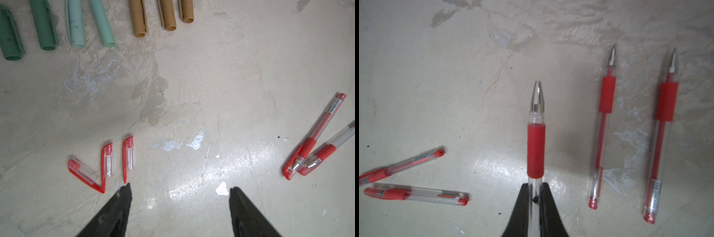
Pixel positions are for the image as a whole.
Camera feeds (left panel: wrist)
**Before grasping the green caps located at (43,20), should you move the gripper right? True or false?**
false

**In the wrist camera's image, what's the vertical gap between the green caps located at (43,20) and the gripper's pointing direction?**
up by 0.090 meters

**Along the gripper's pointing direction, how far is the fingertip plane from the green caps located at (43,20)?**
approximately 0.130 meters

